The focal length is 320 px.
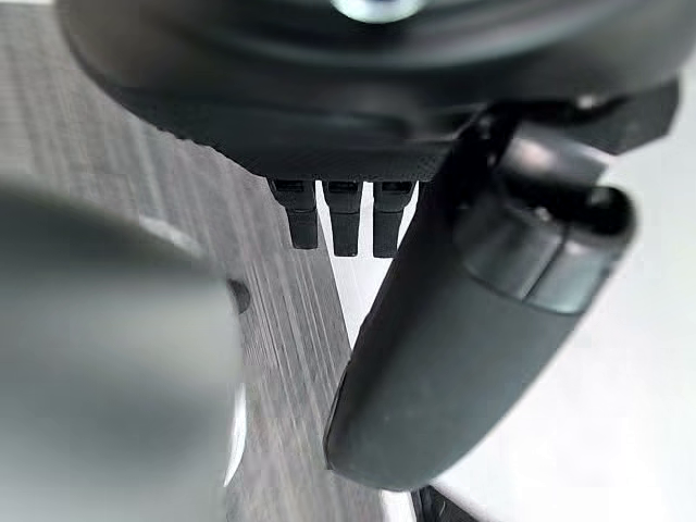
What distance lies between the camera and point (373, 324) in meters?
0.060

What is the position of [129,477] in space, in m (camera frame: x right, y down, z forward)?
(-0.071, 0.061, 0.096)

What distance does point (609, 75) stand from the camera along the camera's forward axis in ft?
0.138

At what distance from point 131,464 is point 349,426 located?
78 mm

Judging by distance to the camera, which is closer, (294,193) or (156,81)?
(156,81)

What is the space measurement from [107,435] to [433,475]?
3.72 inches

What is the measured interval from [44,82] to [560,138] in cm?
75.1

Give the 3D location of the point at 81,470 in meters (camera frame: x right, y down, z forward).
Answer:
(-0.079, 0.054, 0.089)

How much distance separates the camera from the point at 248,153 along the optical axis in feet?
0.230

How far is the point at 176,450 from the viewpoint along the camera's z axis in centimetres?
10.9

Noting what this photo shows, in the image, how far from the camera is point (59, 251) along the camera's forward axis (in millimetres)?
108

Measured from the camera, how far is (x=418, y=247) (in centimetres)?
5.0

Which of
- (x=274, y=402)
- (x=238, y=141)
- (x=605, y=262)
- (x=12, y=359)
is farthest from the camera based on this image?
(x=274, y=402)

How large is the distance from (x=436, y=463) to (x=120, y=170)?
663mm

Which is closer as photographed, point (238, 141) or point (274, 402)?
point (238, 141)

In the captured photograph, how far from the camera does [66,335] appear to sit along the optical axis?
96 mm

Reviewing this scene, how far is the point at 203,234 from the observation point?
0.586 meters

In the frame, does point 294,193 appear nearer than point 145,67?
No

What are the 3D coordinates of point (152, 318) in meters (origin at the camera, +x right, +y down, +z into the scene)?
(-0.075, 0.015, 0.115)

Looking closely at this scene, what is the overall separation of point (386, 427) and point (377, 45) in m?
0.064

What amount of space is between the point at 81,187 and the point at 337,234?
1.901 ft

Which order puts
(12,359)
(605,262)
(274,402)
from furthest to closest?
(274,402), (12,359), (605,262)

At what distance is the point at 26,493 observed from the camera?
0.262 feet
